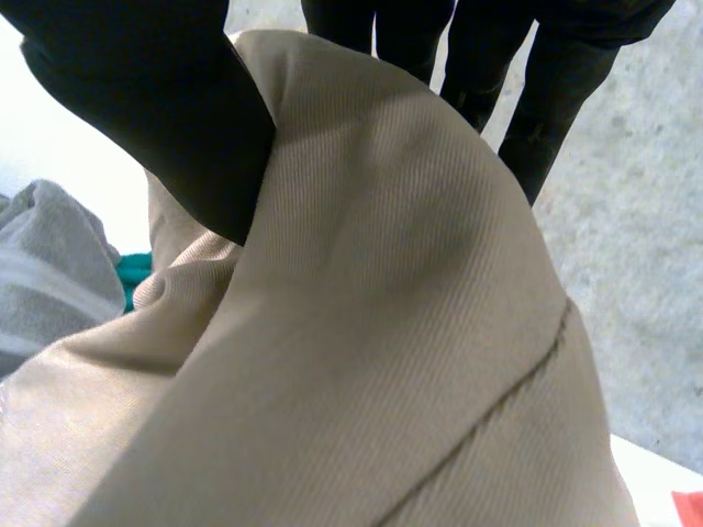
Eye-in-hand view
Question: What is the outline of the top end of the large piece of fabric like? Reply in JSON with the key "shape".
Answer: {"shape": "rounded"}

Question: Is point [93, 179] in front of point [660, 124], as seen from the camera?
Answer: No.

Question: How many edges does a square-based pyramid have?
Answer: A square-based pyramid has eight edges.

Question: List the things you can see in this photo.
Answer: Black gripper fingers, a beige ribbed cloth, a grey cloth, a bit of teal material, a white surface, a small red patch and a speckled grey floor.

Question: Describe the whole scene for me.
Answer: A black gripper is at the top of the view, close to a large piece of beige ribbed fabric with a dark seam line across it. Grey and teal material lies on the left, over or beside a white surface. A speckled grey floor shows on the right, with a small red patch in the bottom corner.

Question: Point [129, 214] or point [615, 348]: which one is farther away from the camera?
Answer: point [129, 214]

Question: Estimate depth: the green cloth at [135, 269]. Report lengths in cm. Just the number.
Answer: 60.8

